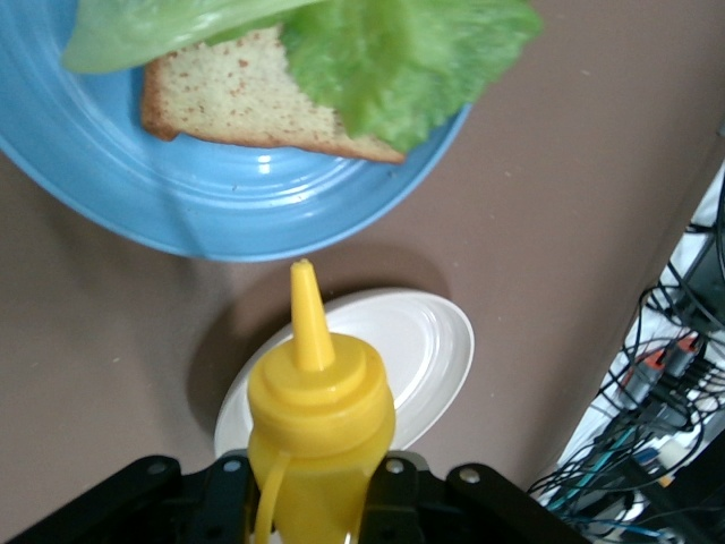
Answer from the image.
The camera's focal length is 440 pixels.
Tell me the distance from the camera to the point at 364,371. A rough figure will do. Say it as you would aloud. four inches
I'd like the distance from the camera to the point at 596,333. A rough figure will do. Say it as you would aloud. twenty inches
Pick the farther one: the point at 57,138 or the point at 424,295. the point at 424,295
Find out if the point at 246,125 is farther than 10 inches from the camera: no
